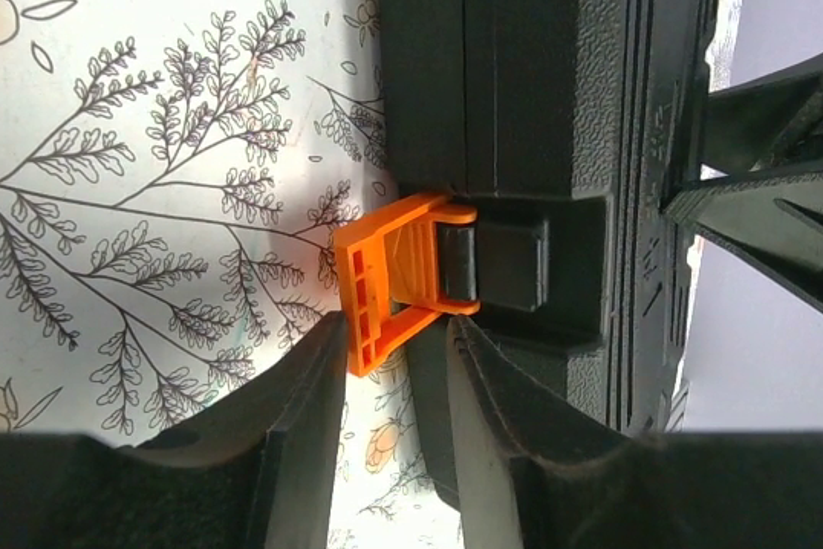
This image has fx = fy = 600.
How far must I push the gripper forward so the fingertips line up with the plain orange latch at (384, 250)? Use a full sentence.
In the pointing direction, the distance still to close between the jaws and the plain orange latch at (384, 250) is 2.3 centimeters.

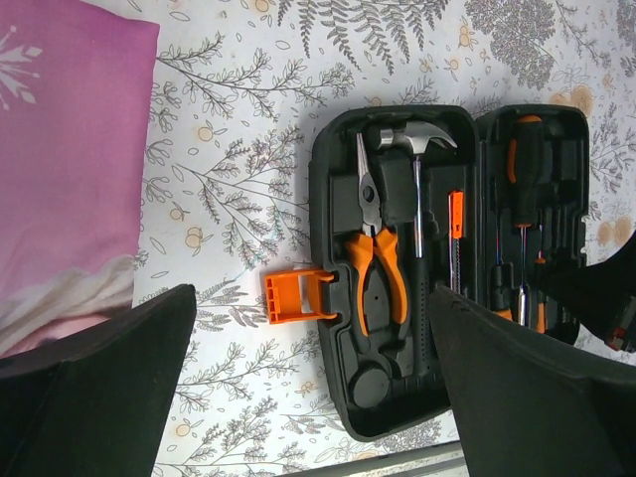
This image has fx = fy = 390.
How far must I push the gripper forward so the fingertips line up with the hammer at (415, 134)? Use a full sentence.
In the pointing direction, the distance still to close between the jaws and the hammer at (415, 134) is 16.8 centimeters.

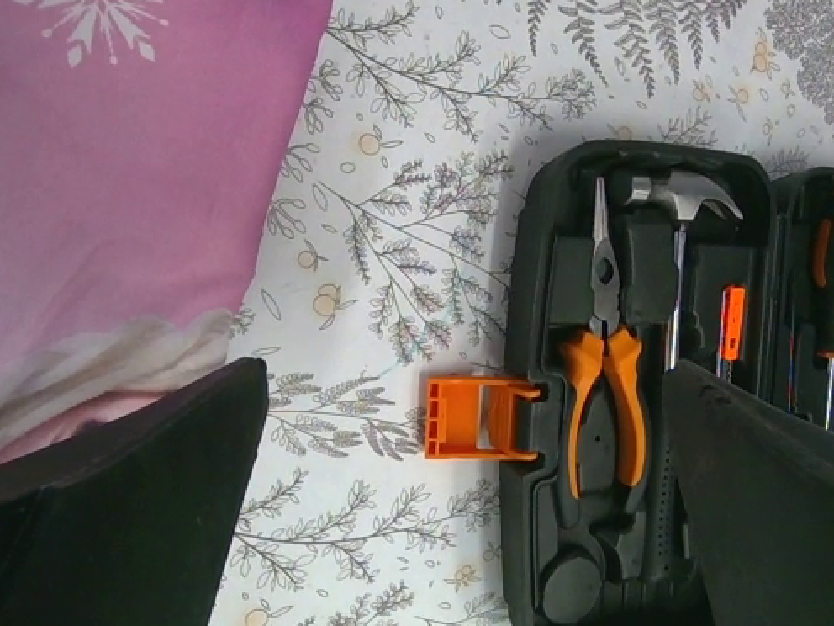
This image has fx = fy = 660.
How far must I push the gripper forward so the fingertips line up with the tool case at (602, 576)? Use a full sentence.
In the pointing direction, the distance still to close between the jaws and the tool case at (602, 576) is 1.9 centimeters.

